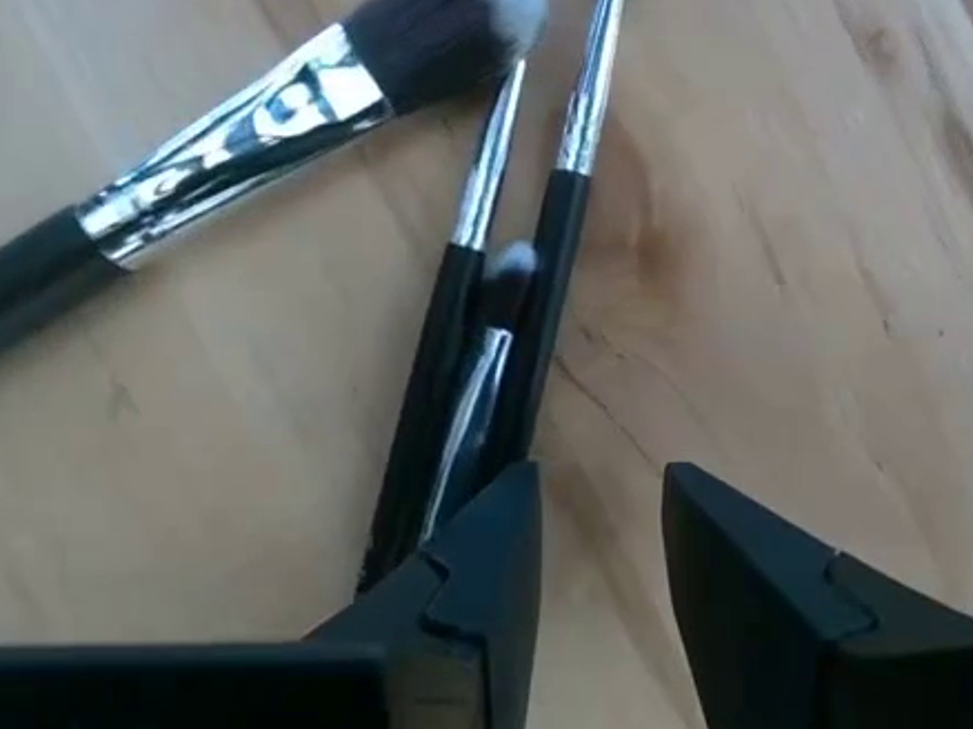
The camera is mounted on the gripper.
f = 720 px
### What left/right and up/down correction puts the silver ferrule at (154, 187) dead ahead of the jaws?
67 mm left, then 44 mm up.

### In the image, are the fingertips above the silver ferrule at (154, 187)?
No.

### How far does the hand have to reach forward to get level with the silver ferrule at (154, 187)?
About 9 mm.

